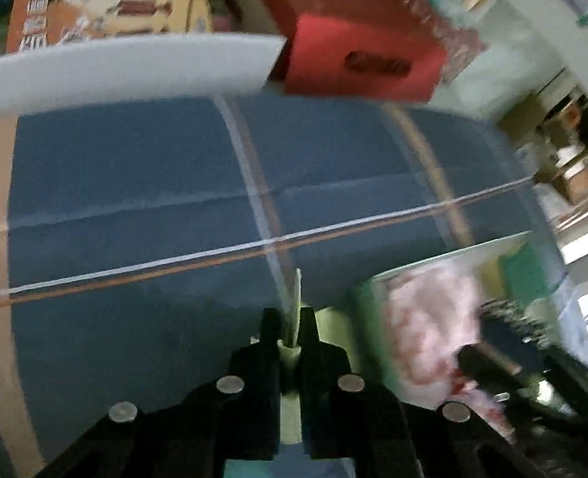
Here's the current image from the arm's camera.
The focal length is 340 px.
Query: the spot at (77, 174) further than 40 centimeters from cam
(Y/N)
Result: N
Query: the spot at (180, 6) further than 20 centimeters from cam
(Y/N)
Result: Y
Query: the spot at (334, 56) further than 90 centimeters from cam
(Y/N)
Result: N
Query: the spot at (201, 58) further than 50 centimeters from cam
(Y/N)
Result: N
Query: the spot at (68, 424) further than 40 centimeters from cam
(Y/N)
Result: N
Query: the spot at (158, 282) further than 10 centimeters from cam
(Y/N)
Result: Y
